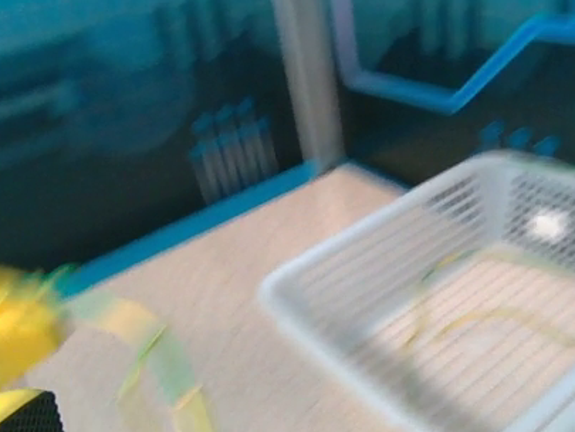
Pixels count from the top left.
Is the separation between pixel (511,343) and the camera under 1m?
yes
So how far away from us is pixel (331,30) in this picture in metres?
about 0.822m
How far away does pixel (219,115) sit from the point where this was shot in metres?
about 0.844m
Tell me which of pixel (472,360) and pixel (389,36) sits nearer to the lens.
pixel (472,360)
